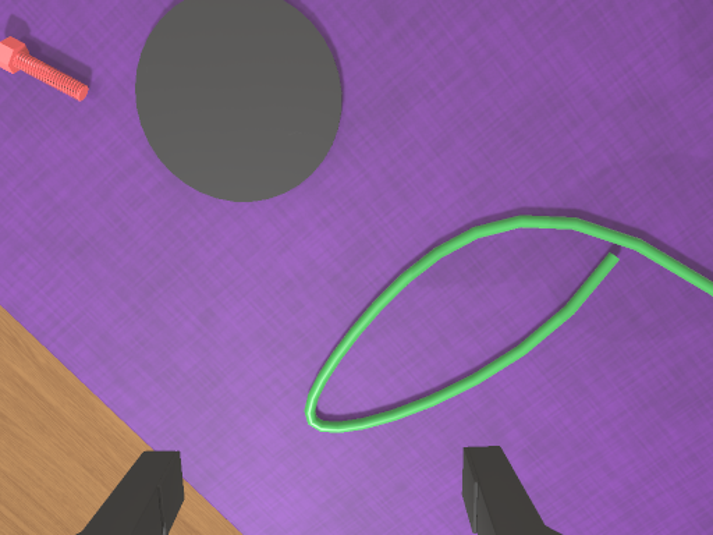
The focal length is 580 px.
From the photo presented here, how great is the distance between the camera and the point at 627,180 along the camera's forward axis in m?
0.274

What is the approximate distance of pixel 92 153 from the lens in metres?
0.272

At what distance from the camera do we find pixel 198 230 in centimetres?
28.1

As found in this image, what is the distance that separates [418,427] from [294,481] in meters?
0.075

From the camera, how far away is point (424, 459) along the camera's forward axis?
31.4cm

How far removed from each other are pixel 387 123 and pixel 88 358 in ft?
0.636

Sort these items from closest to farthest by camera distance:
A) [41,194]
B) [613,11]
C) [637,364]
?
[613,11] → [41,194] → [637,364]

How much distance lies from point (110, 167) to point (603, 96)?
23.2cm

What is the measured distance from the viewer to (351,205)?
0.278 metres

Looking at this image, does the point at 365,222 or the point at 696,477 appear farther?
the point at 696,477

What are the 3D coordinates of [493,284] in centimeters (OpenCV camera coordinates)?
(6.8, 0.9, 28.8)

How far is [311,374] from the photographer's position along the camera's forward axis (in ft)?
0.987

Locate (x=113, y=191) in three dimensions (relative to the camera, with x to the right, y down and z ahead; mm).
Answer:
(-116, -36, 276)

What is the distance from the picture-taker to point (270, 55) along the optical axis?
256 millimetres

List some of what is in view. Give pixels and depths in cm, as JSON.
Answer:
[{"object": "bolt", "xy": [38, 68], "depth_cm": 25.3}, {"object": "coaster", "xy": [238, 96], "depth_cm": 26.1}]

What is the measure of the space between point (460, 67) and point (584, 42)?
0.056 meters

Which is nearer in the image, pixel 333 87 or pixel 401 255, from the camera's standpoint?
pixel 333 87

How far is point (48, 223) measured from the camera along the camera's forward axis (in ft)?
0.920
